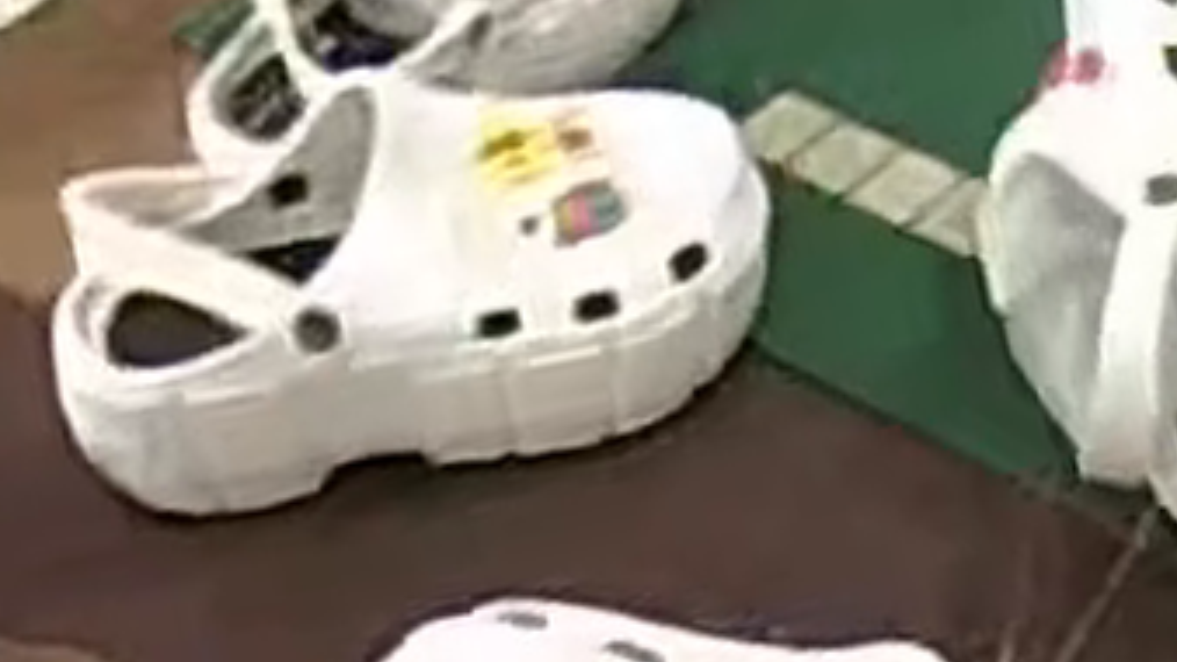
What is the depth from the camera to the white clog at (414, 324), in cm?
98.1
